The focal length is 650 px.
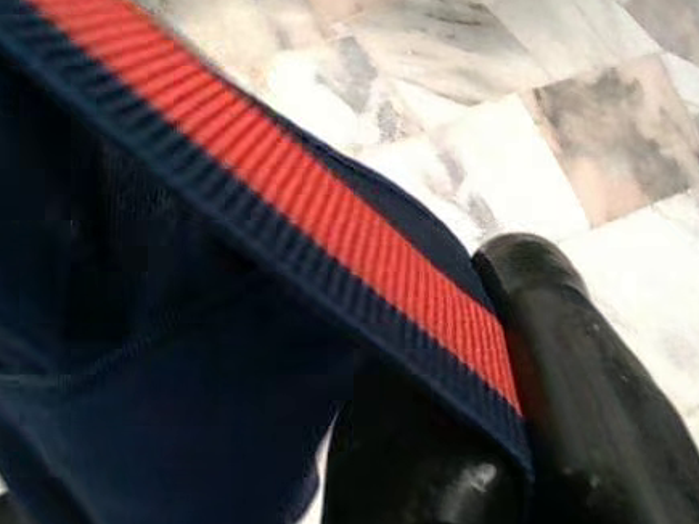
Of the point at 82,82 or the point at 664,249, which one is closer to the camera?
the point at 82,82

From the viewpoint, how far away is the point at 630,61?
4.133 feet

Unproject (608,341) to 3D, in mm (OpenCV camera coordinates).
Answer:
(26, 8, 64)

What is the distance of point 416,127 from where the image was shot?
1.099 metres

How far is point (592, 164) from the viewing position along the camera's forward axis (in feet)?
3.606

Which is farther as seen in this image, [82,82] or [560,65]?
[560,65]

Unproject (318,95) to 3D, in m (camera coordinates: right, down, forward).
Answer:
(-0.049, -0.281, 1.114)

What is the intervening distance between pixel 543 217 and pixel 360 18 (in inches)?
20.72

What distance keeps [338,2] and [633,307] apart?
780 millimetres

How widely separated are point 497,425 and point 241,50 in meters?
1.179

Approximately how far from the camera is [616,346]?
0.213ft

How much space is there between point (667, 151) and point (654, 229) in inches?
7.36

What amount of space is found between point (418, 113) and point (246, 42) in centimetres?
32.9

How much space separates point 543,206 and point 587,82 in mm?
331

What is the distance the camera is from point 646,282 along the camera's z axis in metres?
0.980

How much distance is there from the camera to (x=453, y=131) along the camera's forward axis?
3.622ft

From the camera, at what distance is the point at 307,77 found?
1135mm

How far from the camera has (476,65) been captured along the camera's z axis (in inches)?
47.35

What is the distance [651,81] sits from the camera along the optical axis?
123.5cm

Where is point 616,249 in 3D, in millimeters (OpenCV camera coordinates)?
(425, -19, 1007)
